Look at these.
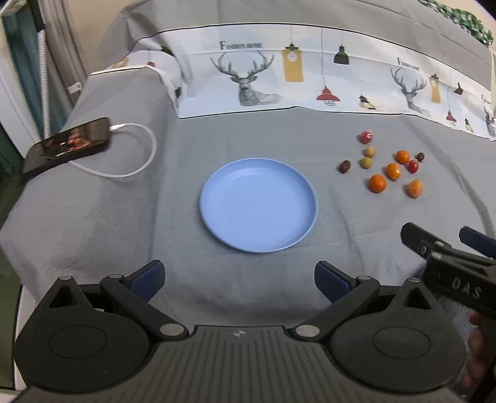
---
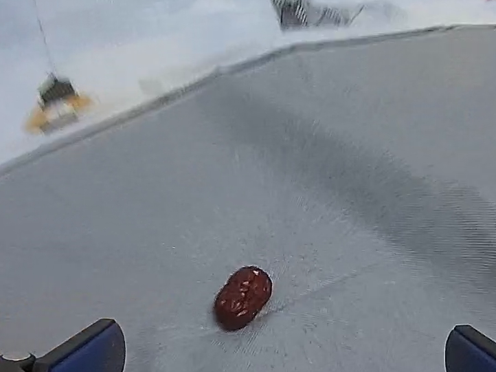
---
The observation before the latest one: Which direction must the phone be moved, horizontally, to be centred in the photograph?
right
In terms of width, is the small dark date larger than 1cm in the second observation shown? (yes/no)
yes
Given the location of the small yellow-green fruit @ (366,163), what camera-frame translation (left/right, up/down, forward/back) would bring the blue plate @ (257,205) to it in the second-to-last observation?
right 25.3cm; up 9.7cm; forward 5.2cm
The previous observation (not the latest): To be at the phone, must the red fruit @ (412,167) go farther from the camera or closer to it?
closer
